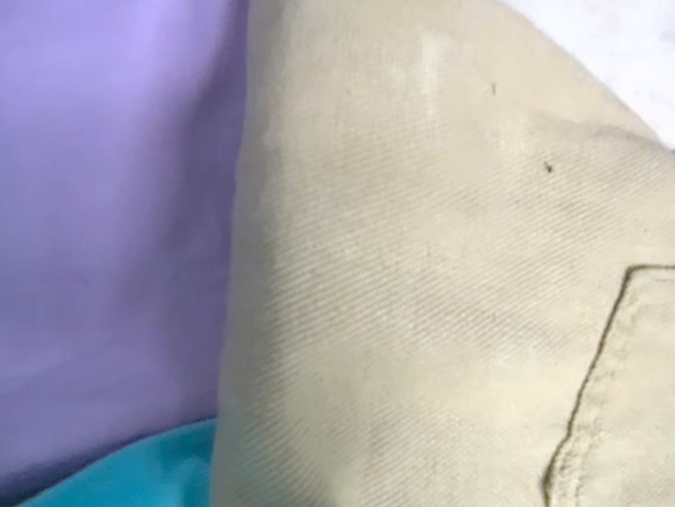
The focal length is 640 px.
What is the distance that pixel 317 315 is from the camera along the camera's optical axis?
0.134 metres

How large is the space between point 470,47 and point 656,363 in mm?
95

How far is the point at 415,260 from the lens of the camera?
143 millimetres

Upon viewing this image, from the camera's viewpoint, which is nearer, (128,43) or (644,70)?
(128,43)

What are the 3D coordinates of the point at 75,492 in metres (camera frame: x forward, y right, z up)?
(0.131, -0.052, -0.045)

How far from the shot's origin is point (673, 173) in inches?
6.80

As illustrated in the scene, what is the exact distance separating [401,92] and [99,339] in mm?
85

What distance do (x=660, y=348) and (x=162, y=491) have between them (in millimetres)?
132

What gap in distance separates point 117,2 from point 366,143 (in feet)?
0.218

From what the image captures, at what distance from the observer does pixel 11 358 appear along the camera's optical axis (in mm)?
143

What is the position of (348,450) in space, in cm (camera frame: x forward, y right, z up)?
(13.3, 0.3, -3.9)

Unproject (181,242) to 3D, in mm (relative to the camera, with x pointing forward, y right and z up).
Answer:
(155, -36, 2)

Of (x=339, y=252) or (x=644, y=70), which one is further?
(x=644, y=70)

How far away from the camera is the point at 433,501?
142 millimetres

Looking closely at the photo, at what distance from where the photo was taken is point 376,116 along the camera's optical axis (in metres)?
0.143

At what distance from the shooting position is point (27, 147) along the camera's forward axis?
14.8 cm

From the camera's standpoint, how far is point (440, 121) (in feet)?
0.490

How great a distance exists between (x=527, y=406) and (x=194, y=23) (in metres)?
0.119

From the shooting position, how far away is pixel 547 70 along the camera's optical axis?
16.6 cm

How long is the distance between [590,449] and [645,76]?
124 mm
